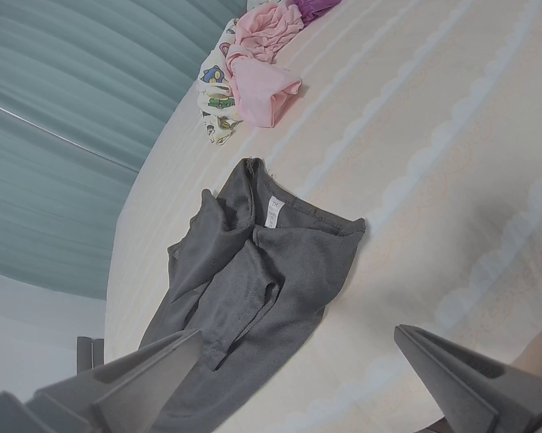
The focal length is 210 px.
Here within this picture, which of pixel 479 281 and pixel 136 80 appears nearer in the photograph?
pixel 479 281

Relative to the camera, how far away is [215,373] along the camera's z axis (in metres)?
0.188

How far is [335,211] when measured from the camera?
167mm

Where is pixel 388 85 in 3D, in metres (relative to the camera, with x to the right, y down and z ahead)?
(0.110, -0.129, 0.168)

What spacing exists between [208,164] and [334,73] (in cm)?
26.2

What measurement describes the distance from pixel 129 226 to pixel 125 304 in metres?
0.407

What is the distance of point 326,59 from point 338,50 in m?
0.022

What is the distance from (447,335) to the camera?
84mm

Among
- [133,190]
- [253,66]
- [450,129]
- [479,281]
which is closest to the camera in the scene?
[479,281]

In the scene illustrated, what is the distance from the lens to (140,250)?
56.5 centimetres

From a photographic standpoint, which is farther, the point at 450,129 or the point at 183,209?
the point at 183,209

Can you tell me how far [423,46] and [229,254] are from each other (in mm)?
300

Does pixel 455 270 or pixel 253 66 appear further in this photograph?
pixel 253 66

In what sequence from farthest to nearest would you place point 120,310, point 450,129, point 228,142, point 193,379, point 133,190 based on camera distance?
point 133,190
point 120,310
point 228,142
point 193,379
point 450,129

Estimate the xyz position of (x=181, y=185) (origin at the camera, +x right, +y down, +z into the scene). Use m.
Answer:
(-0.200, -0.071, 0.463)

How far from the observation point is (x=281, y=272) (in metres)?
0.168

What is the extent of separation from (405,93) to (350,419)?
0.861 ft

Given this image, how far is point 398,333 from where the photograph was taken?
78mm

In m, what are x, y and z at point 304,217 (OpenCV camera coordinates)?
(0.029, 0.001, 0.183)

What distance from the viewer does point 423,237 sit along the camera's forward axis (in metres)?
0.112

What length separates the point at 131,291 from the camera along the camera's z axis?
0.532 metres

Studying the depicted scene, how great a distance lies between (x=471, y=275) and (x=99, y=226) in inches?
91.38

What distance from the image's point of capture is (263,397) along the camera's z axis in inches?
5.91
